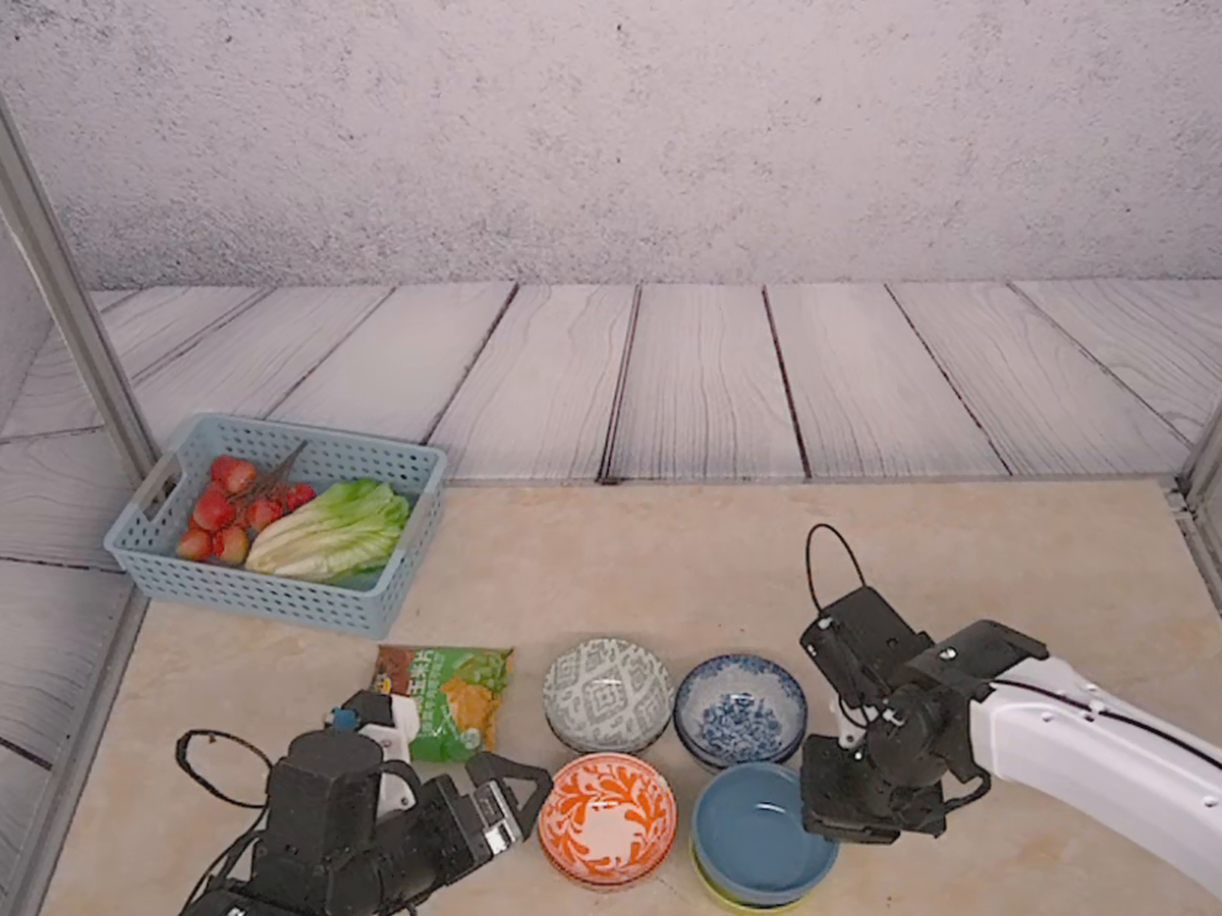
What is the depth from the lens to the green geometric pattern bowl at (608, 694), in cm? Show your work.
Edges: (550, 666), (665, 723)
Actual span ≈ 11.5 cm
Span in pixels = √((665 - 550)² + (723 - 666)²) = 128 px
Focal length ≈ 1100 px
Depth = focal length × actual span / span in pixels = 1100 × 11.5 / 128 = 98.8 cm
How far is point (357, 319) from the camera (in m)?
1.121
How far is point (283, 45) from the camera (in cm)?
90.9
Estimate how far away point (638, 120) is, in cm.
95.8
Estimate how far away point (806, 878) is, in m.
0.856
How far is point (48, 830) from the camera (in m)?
1.016
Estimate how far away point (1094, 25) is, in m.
0.899
